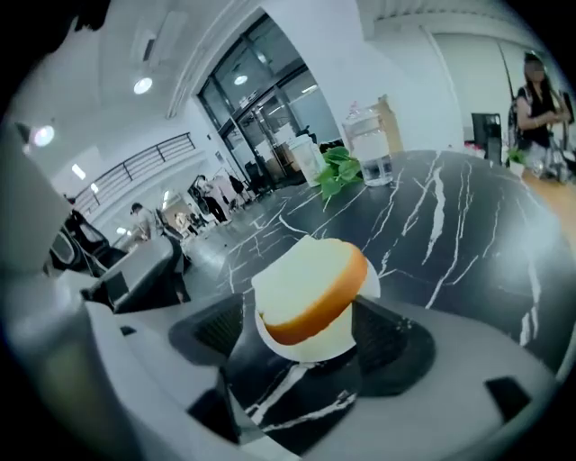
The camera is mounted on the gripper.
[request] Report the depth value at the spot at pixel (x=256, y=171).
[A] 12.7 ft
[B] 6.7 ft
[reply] A
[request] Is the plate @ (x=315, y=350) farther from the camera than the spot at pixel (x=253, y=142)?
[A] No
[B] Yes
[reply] A
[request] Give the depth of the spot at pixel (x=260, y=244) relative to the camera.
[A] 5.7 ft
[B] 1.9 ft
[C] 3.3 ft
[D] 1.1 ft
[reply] D
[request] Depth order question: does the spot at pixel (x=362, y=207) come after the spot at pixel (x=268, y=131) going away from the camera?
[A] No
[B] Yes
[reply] A
